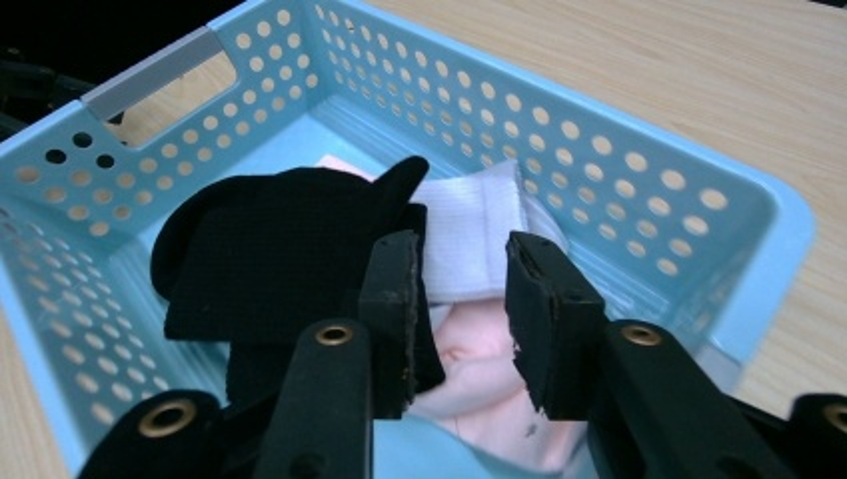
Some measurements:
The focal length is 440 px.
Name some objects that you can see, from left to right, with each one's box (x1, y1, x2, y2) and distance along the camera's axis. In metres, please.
- blue plastic basket: [0, 0, 813, 475], 0.172 m
- pink sock: [410, 299, 585, 473], 0.181 m
- white sock: [412, 160, 527, 303], 0.219 m

